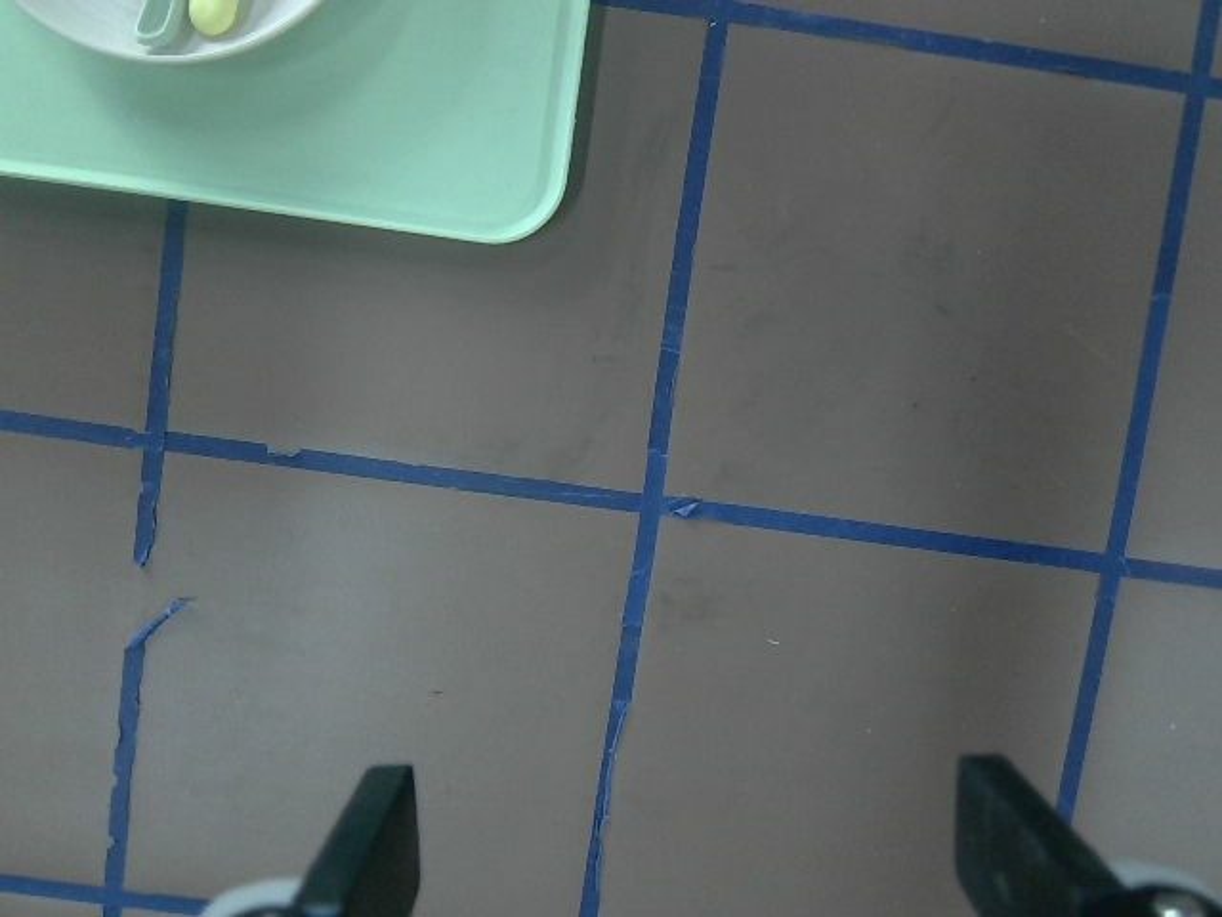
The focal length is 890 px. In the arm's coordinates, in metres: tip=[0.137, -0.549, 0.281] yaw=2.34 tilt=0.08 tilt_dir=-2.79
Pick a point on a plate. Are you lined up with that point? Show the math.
Plate: at (111, 33)
Going straight down, the gripper lands at: (625, 559)
Offset right in the picture ≈ -0.235 m
Offset up in the picture ≈ 0.257 m
Picture right, in the arm's axes = (cos(yaw), sin(yaw)) = (cos(2.34), sin(2.34)) = (-0.696, 0.718)
Picture up, in the arm's axes = (-sin(yaw), cos(yaw)) = (-0.718, -0.696)
Move = offset right · picture right + offset up · picture up = -0.235 · (-0.696, 0.718) + 0.257 · (-0.718, -0.696) = (-0.021, -0.348) m
Goal = tip + move = (0.137, -0.549) + (-0.021, -0.348) = (0.116, -0.897) m
Length of the move = √((-0.021)² + (-0.348)²) = 0.349 m
Lined up (within 0.02 m)? 0.349 ≥ 0.02, so no
